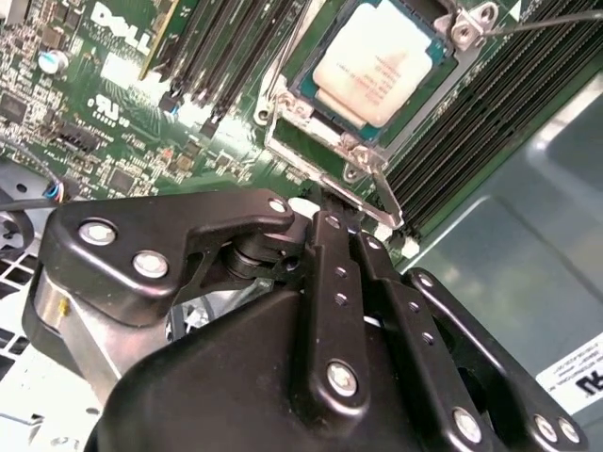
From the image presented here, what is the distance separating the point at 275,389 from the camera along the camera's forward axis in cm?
6.3

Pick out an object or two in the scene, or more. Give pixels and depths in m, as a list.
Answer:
- cpu (382,61): 0.165 m

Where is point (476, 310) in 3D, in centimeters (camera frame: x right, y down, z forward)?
(8.1, 4.0, 17.1)

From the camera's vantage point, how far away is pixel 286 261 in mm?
116

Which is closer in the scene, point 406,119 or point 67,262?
point 67,262

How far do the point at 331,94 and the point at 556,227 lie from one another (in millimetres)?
114

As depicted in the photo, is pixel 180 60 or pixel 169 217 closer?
pixel 169 217

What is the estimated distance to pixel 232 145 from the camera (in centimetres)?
19.2

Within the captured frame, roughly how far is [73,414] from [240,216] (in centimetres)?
15.1

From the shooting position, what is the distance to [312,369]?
0.201ft

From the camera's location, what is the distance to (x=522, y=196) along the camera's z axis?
0.18 meters

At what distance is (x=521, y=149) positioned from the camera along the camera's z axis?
19.5 centimetres

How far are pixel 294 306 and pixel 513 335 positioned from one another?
11.3cm

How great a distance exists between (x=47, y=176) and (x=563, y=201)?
0.25 meters

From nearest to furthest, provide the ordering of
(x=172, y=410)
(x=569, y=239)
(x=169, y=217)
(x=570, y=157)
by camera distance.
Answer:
(x=172, y=410), (x=169, y=217), (x=569, y=239), (x=570, y=157)

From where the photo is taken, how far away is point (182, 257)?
0.08m

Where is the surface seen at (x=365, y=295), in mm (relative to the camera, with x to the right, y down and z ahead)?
(19, 20, 107)

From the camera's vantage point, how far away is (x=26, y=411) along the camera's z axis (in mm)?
177
